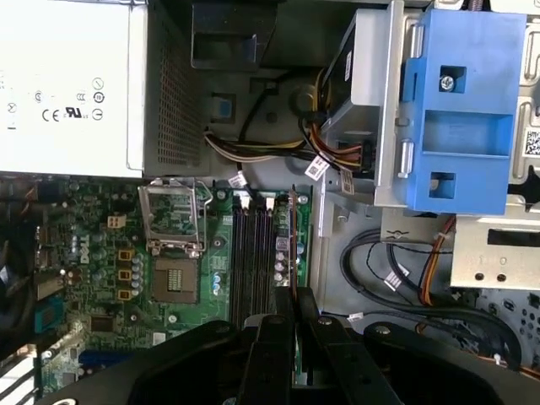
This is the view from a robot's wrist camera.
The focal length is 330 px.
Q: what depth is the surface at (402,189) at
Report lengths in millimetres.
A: 148 mm
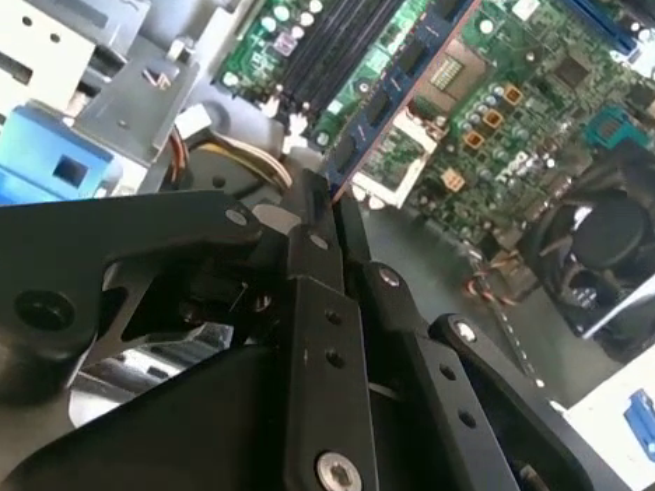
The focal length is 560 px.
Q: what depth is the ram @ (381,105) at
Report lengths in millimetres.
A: 150 mm
